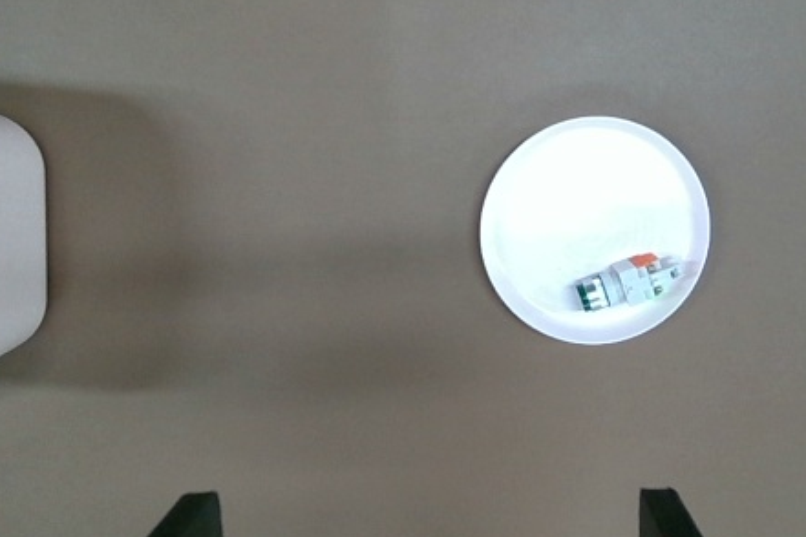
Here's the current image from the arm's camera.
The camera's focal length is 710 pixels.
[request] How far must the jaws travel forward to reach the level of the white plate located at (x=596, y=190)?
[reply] approximately 16.6 inches
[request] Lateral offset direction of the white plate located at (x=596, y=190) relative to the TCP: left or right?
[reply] right
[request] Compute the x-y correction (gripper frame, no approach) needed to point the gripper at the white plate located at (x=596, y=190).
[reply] right by 4.4 inches, up by 2.1 inches
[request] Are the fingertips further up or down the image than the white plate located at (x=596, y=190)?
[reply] down
